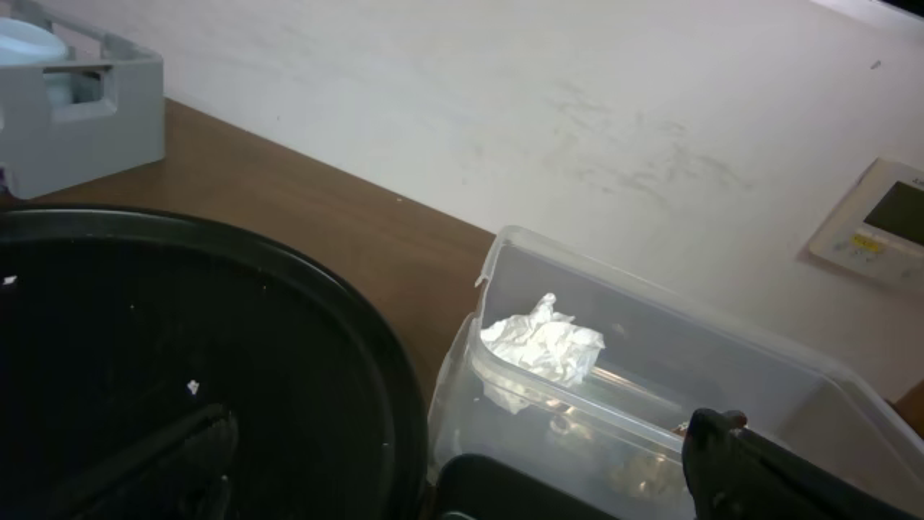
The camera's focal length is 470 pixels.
- Where does the tissue near (553,347) sit laterally compared with the fingertips?
A: 0.069 metres to the left
B: 0.069 metres to the right
- B
- What's the forward offset of the tissue near (553,347) from the fingertips along the tool axis?
A: 0.126 metres
B: 0.215 metres
- B
